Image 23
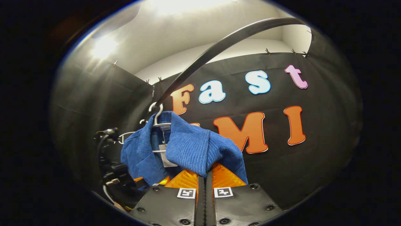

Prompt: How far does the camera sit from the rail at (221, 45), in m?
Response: 0.117 meters, roughly.

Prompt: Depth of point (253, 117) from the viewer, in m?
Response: Approximately 0.619 meters.

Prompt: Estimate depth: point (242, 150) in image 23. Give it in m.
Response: Somewhere near 0.590 meters.

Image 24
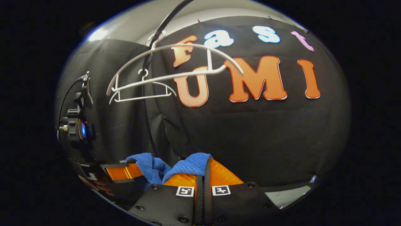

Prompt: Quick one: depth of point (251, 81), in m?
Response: It's about 0.508 meters away.

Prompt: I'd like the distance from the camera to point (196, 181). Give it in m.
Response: 0.078 meters or so.

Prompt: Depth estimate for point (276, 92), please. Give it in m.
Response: Looks like 0.448 meters.

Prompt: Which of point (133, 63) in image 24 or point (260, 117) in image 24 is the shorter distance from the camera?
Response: Point (260, 117) in image 24, it seems.

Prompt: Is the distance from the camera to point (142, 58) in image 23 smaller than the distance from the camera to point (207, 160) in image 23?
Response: no

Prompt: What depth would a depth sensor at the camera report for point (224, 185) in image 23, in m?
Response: Its depth is about 0.069 meters.

